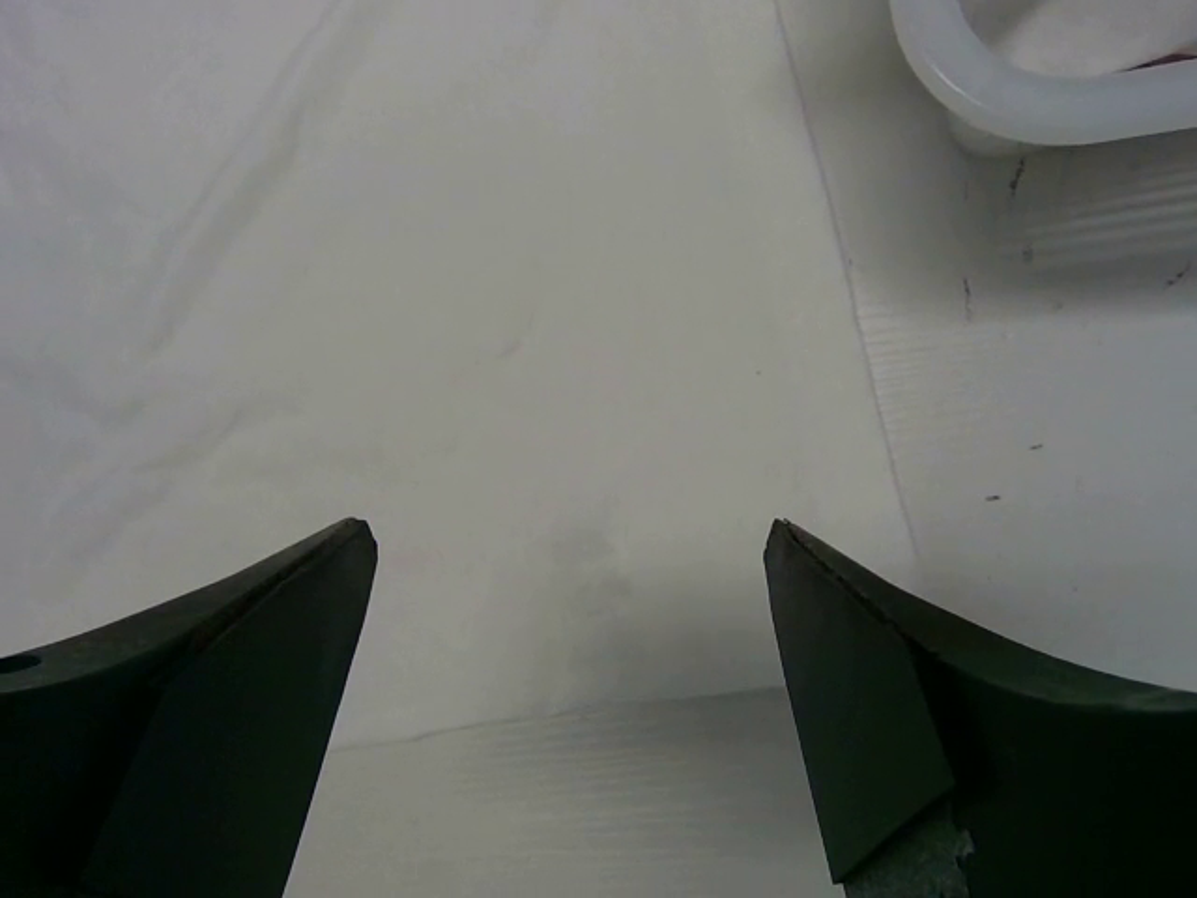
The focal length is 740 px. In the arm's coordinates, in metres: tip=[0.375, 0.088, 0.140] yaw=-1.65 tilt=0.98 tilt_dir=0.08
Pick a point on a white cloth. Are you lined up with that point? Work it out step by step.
White cloth: at (468, 281)
Where the gripper would land if lowered vertically: (659, 529)
Error right in the picture: about -0.076 m
Error up in the picture: about 0.097 m
Picture right, in the arm's axes = (cos(yaw), sin(yaw)) = (cos(-1.65), sin(-1.65)) = (-0.079, -0.997)
Picture up, in the arm's axes = (-sin(yaw), cos(yaw)) = (0.997, -0.079)
Move = error right * picture right + error up * picture up = -0.076 * (-0.079, -0.997) + 0.097 * (0.997, -0.079) = (0.103, 0.068) m
New position = tip + move = (0.375, 0.088) + (0.103, 0.068) = (0.478, 0.156) m
Distance to move = sqrt(0.103^2 + 0.068^2) = 0.123 m
Lined up (within 0.02 m)? 0.123 >= 0.02, so no
